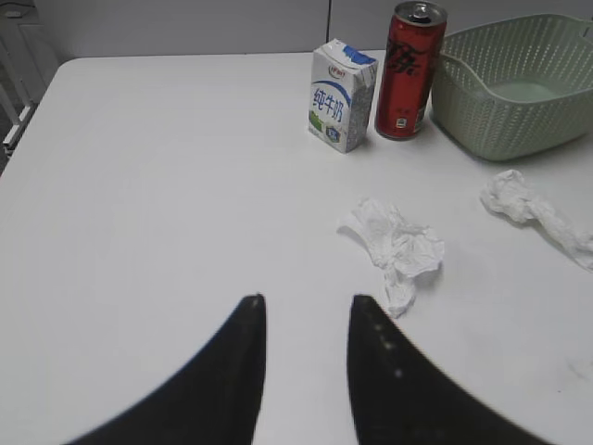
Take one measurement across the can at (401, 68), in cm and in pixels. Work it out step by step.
Physical size ≈ 5.5 cm
Edges: (383, 64), (433, 76)
Apparent size = √((433 - 383)² + (76 - 64)²) = 51 px
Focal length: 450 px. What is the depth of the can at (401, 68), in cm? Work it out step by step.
Depth = focal length · physical size / apparent size = 450 · 5.5 / 51 = 48.5 cm
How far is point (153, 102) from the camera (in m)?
0.607
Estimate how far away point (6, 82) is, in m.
0.672
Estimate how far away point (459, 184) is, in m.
0.509
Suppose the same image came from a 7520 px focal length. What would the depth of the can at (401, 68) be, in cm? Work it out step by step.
Depth = focal length · physical size / apparent size = 7520 · 5.5 / 51 = 811.0 cm
